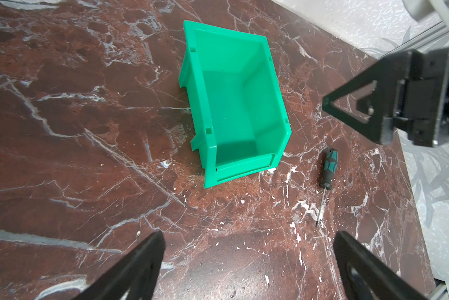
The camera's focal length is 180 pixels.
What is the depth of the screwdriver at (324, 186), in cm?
34.6
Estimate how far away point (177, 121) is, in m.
0.250
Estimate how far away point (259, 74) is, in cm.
27.7
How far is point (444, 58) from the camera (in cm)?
12.1
